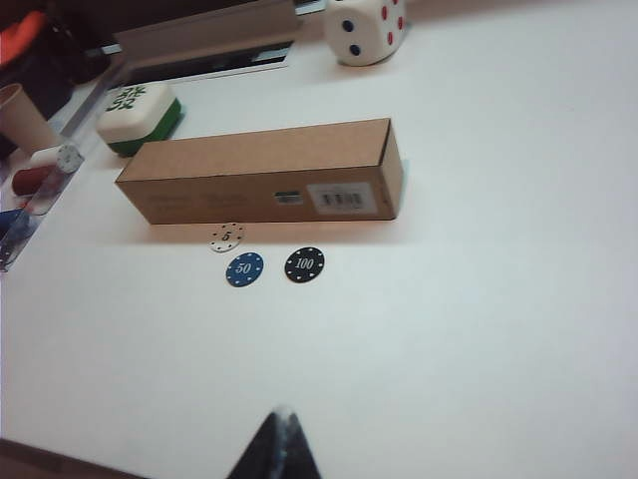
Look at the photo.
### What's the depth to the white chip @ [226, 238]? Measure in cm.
Close to 47.0 cm.

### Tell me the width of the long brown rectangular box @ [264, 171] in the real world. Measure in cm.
About 9.1 cm, judging by the image.

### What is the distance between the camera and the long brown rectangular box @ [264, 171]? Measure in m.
Looks like 0.413 m.

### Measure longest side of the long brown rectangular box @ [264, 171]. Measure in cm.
Probably 29.6 cm.

